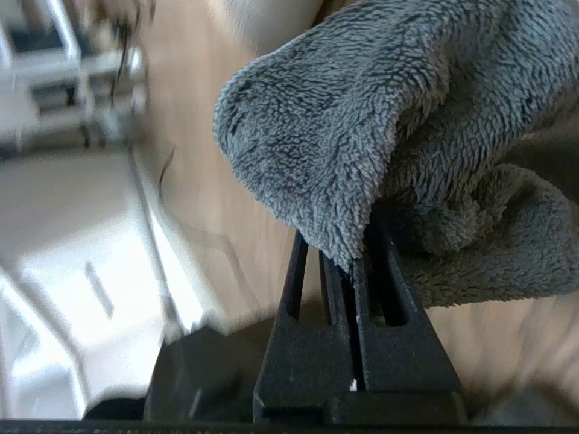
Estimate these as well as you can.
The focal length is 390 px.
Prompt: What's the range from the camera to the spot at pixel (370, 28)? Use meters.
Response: 0.12 m.

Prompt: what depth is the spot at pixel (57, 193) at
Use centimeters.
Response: 232 cm.

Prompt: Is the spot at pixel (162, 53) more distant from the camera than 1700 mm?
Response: No.

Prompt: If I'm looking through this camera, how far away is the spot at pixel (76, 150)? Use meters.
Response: 2.19 m.

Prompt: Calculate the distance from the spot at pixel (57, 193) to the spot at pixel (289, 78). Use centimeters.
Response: 259 cm.

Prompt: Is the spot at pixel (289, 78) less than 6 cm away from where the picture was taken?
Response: No.

